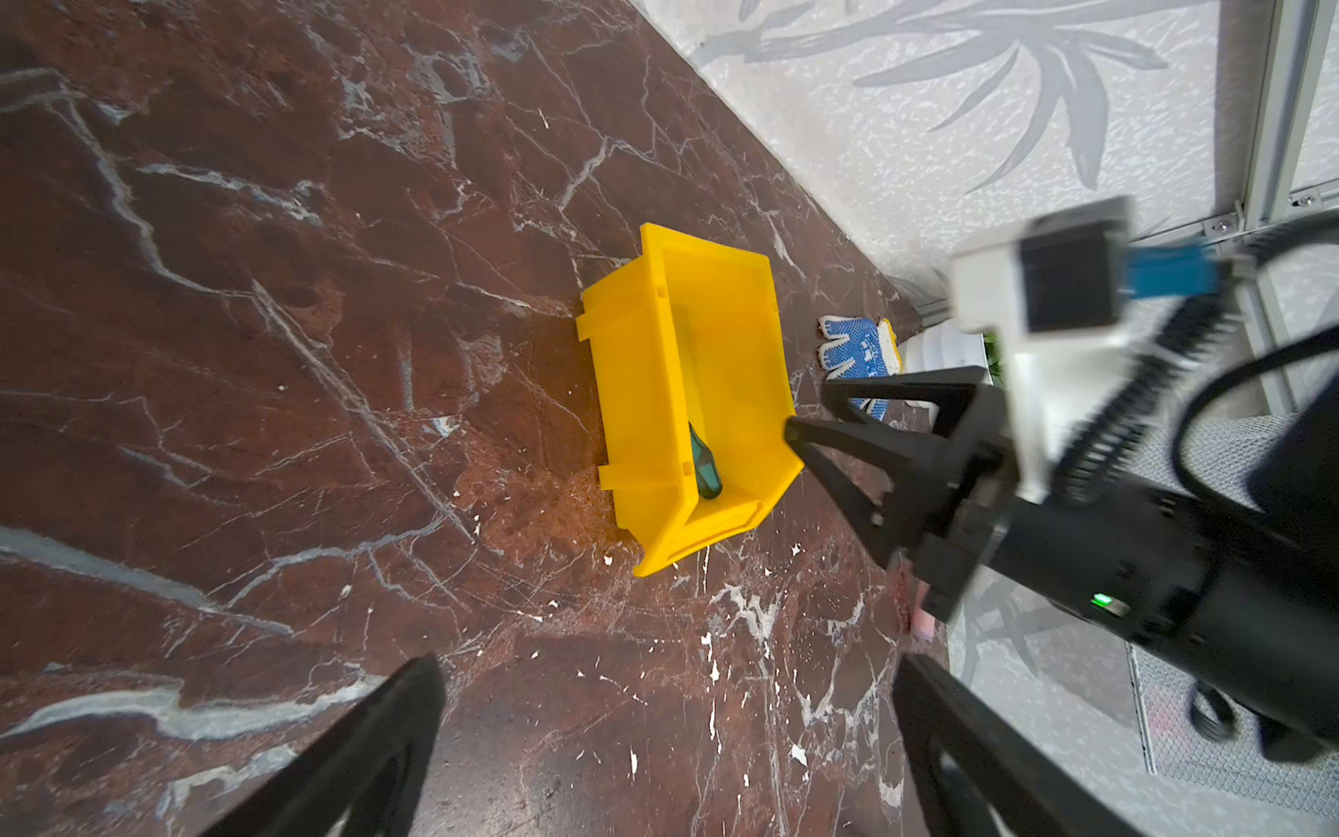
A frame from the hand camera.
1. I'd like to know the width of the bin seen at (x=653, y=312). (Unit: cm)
Roughly 12cm
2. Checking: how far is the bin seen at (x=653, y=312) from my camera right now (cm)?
Roughly 25cm
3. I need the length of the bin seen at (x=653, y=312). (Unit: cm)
Roughly 19cm
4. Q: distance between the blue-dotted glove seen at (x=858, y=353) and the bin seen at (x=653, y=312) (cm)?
Roughly 43cm
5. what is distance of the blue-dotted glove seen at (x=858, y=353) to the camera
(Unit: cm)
Roughly 59cm
